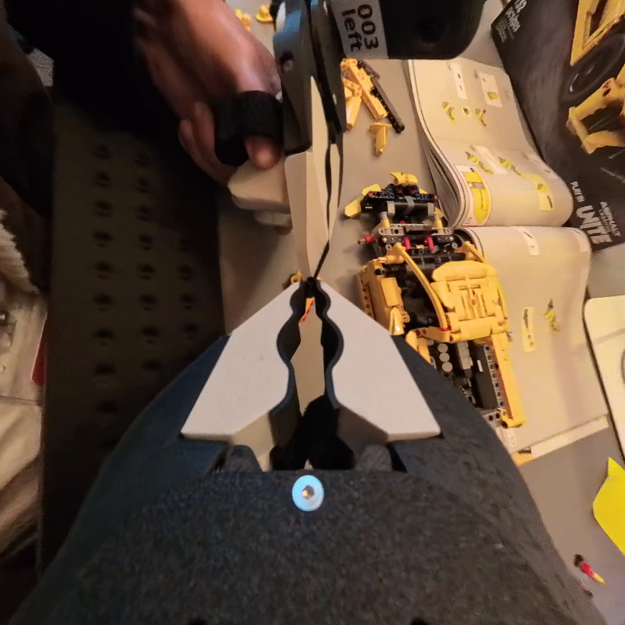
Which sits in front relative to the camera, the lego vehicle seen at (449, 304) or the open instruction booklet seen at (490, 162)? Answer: the lego vehicle
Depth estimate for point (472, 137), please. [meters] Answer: ~0.343 meters
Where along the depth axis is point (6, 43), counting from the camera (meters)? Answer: ~0.148 meters
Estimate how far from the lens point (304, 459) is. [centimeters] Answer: ~21.0 centimeters
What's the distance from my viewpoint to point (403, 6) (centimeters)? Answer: ~14.2 centimeters
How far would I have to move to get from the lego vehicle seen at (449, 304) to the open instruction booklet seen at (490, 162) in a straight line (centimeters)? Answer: ~24.5 centimeters
